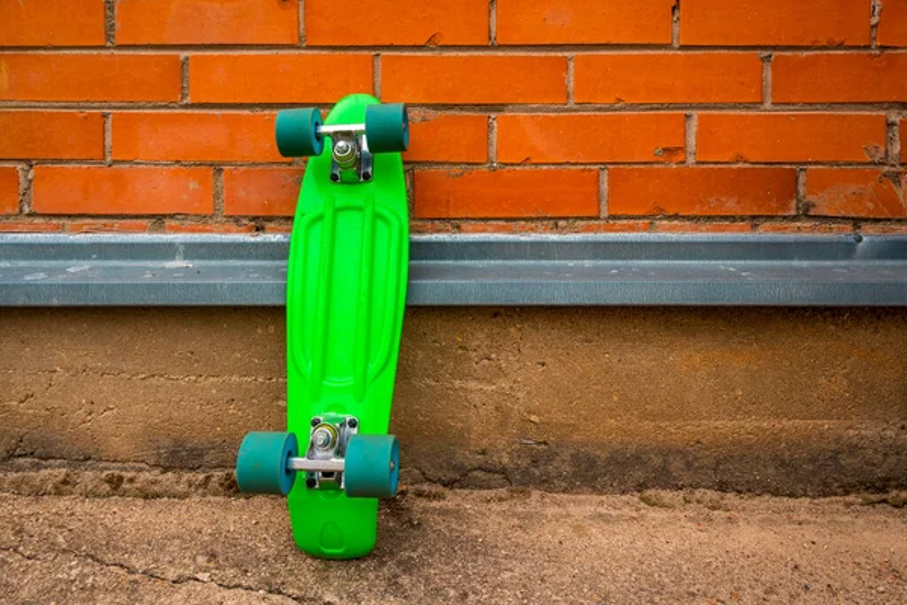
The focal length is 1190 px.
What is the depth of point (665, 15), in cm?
150.9
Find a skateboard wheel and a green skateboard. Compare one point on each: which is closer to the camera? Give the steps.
Skateboard wheel: at (266, 463), depth ≈ 128.2 cm
Green skateboard: at (340, 330), depth ≈ 143.6 cm
Comparison: 128.2 < 143.6
Closer to the camera: skateboard wheel
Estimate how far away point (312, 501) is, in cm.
136.0
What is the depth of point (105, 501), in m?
1.482
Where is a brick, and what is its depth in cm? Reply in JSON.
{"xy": [702, 191], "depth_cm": 153.6}
